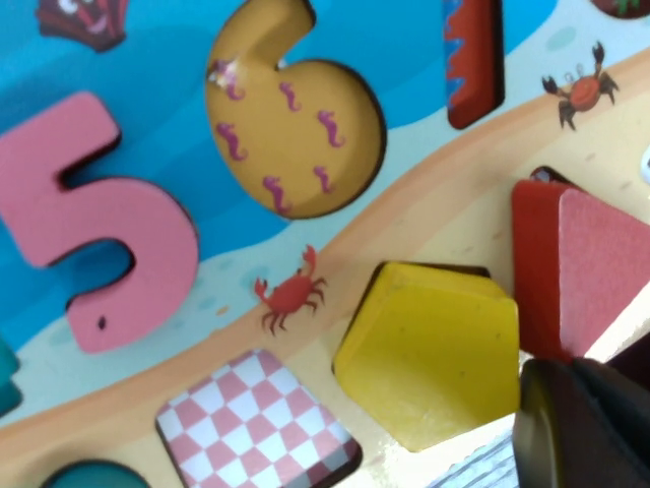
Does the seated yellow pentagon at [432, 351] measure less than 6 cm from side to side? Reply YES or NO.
YES
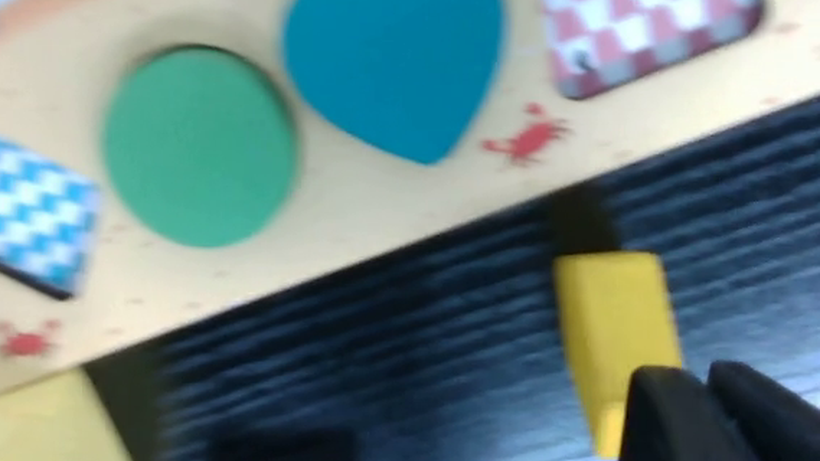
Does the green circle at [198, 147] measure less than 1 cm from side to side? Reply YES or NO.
NO
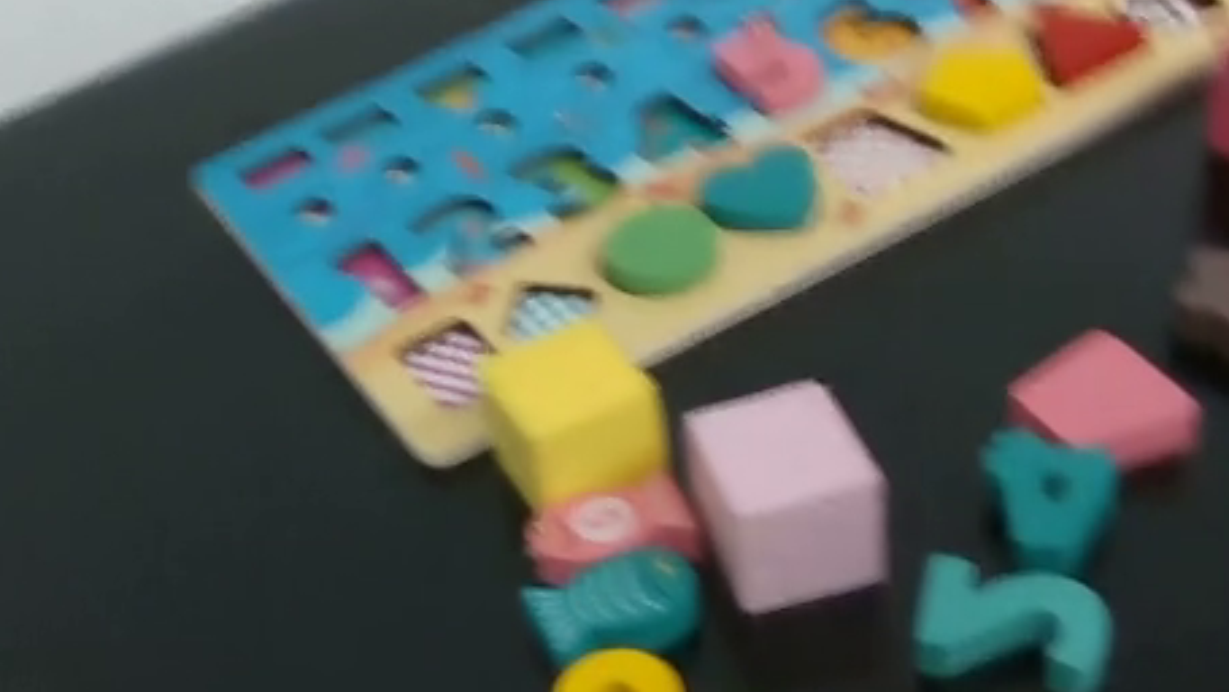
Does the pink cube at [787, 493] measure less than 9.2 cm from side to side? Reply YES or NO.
YES
